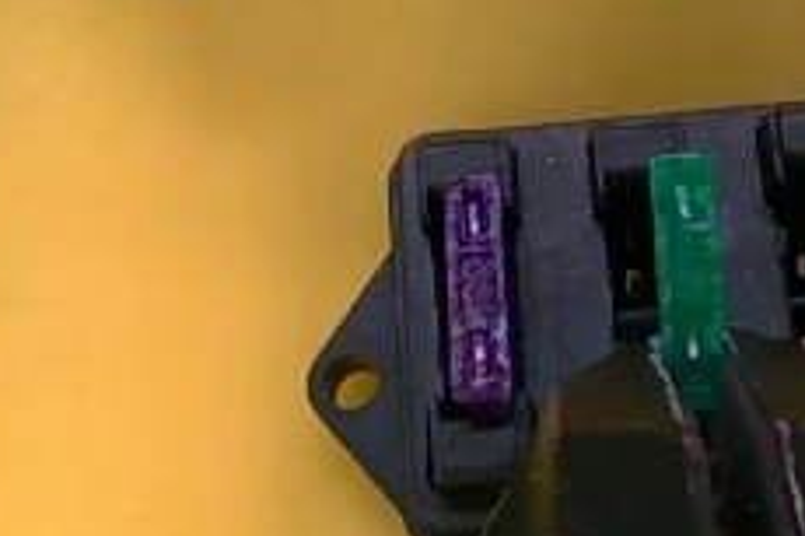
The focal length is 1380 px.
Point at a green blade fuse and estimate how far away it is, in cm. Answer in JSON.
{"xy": [684, 253], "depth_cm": 10.8}
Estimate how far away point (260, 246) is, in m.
0.146
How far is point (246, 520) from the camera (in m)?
0.137
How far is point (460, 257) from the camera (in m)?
0.116
